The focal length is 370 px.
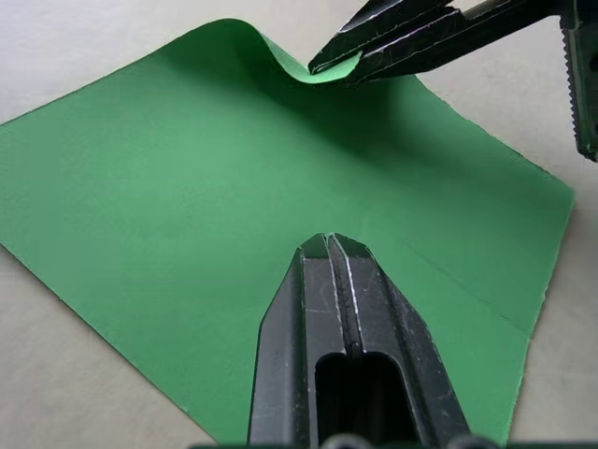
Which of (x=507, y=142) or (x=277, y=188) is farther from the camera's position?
(x=507, y=142)

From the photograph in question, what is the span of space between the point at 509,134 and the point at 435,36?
7.2cm

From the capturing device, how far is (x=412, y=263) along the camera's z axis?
11.2 cm

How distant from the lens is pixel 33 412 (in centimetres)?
7.3

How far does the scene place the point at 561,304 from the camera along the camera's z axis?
0.12 meters

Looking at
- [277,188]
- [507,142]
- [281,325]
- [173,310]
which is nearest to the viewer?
[281,325]

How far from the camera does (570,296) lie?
4.61 inches

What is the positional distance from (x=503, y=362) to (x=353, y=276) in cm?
6.3

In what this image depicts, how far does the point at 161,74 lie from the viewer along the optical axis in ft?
0.38

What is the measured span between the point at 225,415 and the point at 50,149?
80 mm

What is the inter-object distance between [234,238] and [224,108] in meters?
0.05

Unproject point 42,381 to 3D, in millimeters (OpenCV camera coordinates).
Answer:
(-53, 33, 75)

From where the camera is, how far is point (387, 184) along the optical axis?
12.6 centimetres

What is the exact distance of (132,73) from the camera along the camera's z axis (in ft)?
0.37

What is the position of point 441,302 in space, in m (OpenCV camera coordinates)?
(0.041, 0.023, 0.106)

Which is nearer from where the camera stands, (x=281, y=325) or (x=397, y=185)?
(x=281, y=325)

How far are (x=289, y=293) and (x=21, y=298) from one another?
0.06 metres

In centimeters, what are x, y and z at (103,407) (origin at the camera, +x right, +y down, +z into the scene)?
(-4.1, 3.8, 7.5)

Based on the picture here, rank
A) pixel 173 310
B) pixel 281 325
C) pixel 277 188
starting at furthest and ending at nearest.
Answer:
pixel 277 188, pixel 173 310, pixel 281 325

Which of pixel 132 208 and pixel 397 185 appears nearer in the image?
pixel 132 208

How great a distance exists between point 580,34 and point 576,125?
0.03 m

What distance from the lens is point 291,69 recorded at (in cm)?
12.7

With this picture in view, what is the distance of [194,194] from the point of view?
0.10 meters
